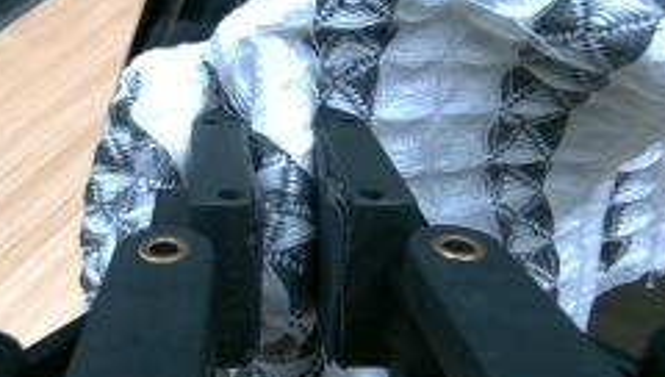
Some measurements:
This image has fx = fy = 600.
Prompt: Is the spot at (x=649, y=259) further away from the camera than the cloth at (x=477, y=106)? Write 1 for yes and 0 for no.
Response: 1

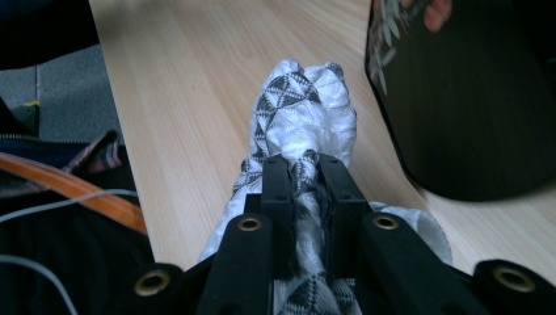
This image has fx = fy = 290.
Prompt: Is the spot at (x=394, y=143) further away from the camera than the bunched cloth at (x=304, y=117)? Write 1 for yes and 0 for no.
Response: 1

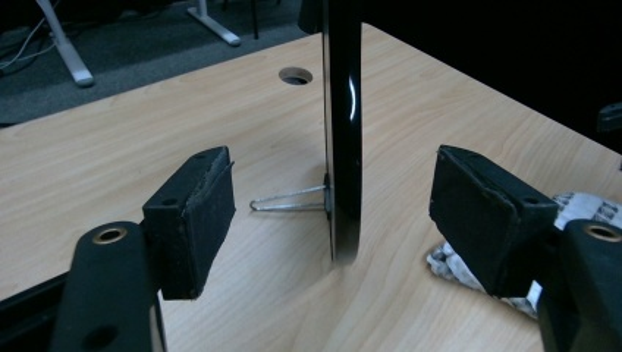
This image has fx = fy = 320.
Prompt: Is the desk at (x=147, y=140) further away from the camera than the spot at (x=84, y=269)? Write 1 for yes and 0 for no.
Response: 1

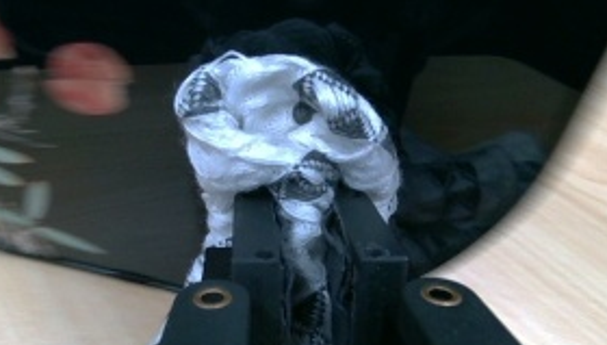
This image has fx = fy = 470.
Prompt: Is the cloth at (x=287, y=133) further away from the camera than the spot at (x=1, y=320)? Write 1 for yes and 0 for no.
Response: 0

